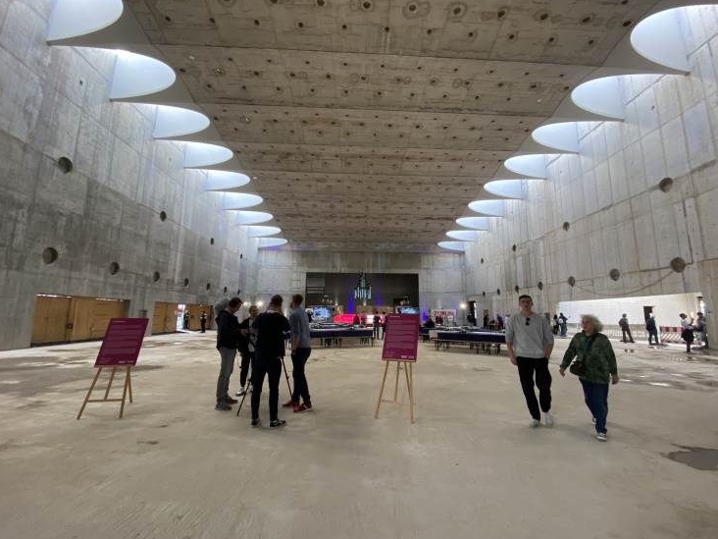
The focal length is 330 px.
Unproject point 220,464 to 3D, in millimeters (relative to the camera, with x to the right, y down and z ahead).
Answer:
(-1148, 1624, 2853)

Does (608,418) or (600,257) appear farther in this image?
(600,257)

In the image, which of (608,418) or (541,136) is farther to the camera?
(541,136)

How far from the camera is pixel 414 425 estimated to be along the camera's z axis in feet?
12.5

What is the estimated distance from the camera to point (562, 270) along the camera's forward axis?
16987 mm

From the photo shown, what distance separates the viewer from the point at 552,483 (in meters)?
2.47

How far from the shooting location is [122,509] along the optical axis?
7.35ft

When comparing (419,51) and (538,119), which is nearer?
(419,51)

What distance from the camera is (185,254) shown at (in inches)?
767

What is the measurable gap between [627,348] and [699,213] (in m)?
5.30

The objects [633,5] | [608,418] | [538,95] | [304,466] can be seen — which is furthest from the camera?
[538,95]

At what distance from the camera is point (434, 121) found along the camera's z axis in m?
12.1

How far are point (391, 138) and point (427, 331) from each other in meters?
8.49

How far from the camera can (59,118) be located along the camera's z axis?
1112 cm

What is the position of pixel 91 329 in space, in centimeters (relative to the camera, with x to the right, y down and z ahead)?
(-1099, 246, 1429)

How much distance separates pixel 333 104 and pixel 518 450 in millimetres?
11358

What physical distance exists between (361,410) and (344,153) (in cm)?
1266

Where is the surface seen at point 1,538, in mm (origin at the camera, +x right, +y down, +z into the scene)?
(-1956, 1473, 1933)

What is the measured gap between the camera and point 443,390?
560 cm

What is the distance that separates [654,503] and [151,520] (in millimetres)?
3262

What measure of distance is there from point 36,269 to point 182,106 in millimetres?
6972

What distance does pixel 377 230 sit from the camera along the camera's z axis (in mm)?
26786

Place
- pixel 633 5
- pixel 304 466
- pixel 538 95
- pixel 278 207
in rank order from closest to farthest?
pixel 304 466
pixel 633 5
pixel 538 95
pixel 278 207
